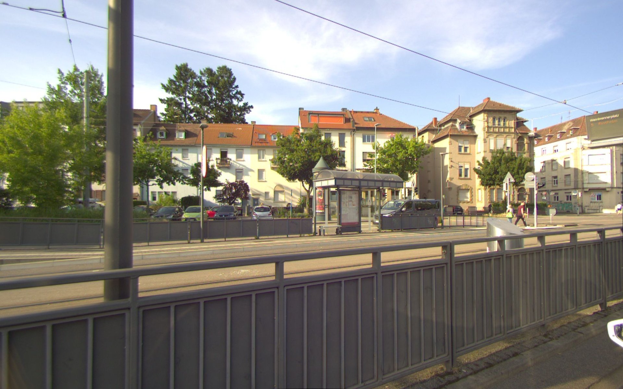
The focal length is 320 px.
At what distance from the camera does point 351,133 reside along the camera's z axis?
49.7 m

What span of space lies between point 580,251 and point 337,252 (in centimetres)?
697

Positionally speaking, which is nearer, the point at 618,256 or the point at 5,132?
the point at 618,256

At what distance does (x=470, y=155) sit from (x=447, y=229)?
40941 mm

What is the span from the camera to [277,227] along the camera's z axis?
1461 cm

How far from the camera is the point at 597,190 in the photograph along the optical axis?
198 feet

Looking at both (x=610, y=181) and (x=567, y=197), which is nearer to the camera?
(x=610, y=181)

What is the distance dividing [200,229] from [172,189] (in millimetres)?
37904

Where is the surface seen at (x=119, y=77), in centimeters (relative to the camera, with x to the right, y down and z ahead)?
(-85, -50, 140)

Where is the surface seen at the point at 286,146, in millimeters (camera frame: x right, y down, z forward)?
(-3180, -5719, 37438)

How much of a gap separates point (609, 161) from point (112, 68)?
266 ft

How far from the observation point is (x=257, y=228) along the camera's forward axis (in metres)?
14.1

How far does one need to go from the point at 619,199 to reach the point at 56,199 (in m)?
84.5

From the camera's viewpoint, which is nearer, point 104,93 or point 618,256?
point 104,93

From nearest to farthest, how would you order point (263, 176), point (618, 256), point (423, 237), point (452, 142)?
point (618, 256), point (423, 237), point (263, 176), point (452, 142)

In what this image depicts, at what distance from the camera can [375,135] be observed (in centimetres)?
5020

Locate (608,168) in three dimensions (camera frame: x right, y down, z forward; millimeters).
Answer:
(55059, -5153, 59620)

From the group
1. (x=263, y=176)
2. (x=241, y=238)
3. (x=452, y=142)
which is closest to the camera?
(x=241, y=238)

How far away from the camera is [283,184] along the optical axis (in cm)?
4857

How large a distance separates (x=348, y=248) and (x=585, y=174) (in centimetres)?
7119

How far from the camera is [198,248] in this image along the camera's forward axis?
10.1m

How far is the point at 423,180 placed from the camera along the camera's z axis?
5738cm

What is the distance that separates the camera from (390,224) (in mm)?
18094
